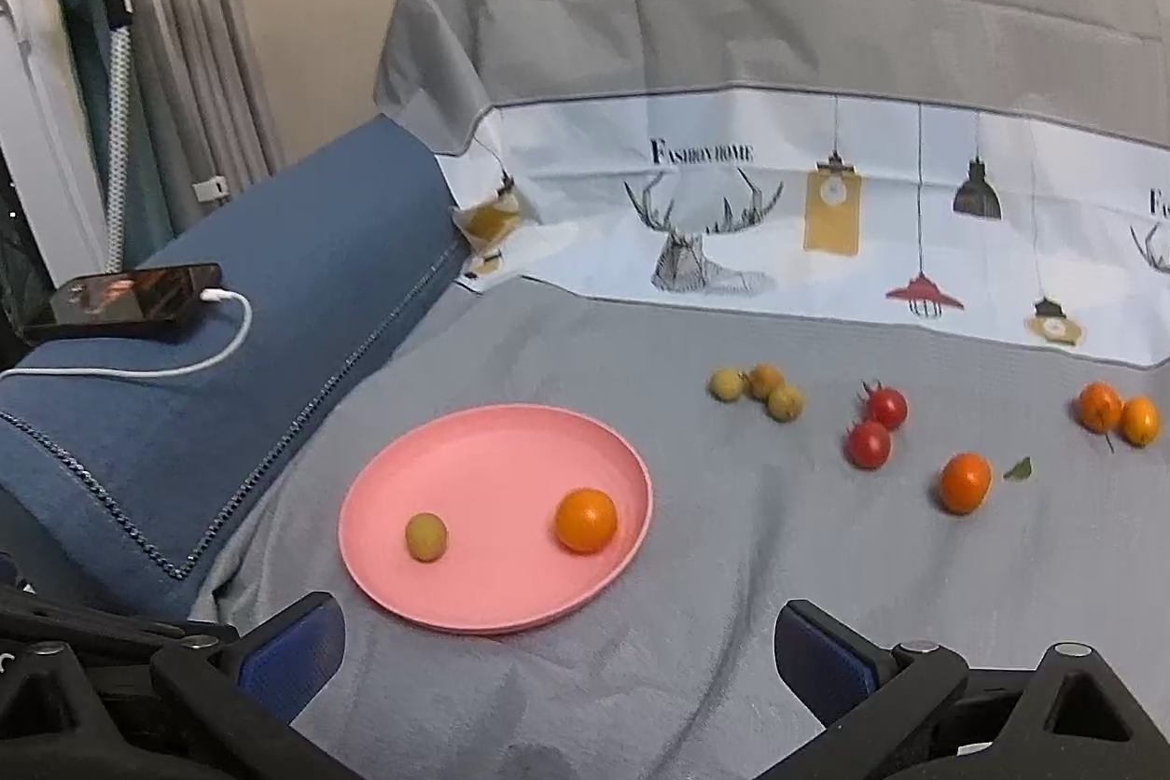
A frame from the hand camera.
Q: If you cut the picture in two and binned the half with the part of the pink plate seen at 391,599, which half, left or right, did you bin?
A: left
Q: If the orange seen at 587,522 is tapped gently on its left side as the camera sees it, so it shifts a bit, are the blue armrest seen at 214,412 and the orange seen at 587,522 closer together or further apart afterwards?
A: further apart
Q: With pixel x increasing to the right, is the blue armrest seen at 214,412's x-coordinate minus the image centre's x positive or negative?
A: negative
Q: Viewed in portrait after an anticlockwise quarter-turn, does the patterned backrest cover seen at 895,226 lie toward the top or bottom?
A: top
Q: Which way should I push the phone seen at 125,300 to get it farther from the yellow-green fruit seen at 425,536: right or left, from the camera's view?
A: left
Q: If the arm must grab whichever item is horizontally nearer the right edge of the image, which does it take, the phone seen at 125,300 or the orange seen at 587,522?
A: the orange
